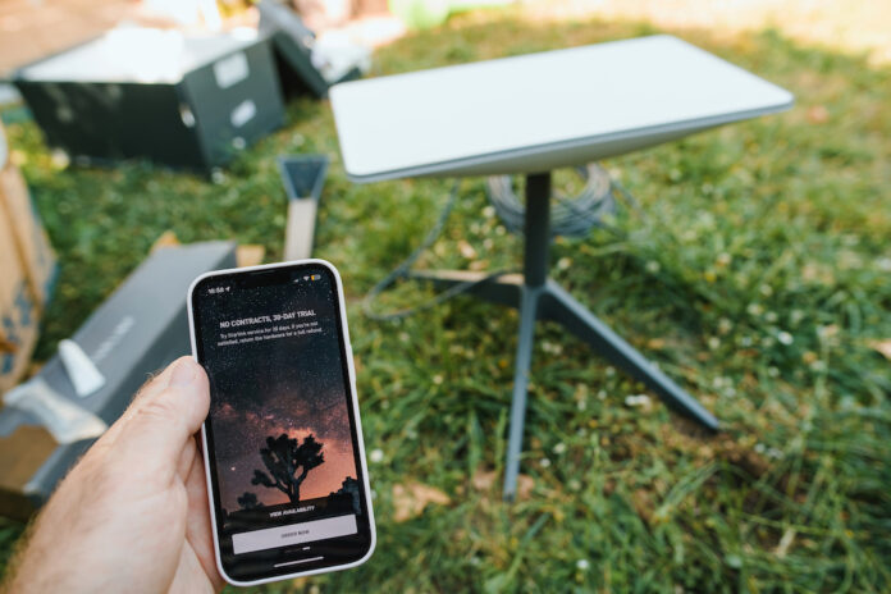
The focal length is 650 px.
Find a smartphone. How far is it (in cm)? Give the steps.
Position in the image: (280, 421)
Edge pixels: (265, 265), (296, 575)
Apparent size = sqrt((296 - 265)**2 + (575 - 265)**2) = 312 px
True size ~ 14.6 cm
Distance from the camera = focal length * true size / apparent size = 650 * 14.6 / 312 = 30.4 cm
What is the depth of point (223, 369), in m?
0.30
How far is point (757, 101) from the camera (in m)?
0.38
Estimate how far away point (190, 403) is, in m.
0.29
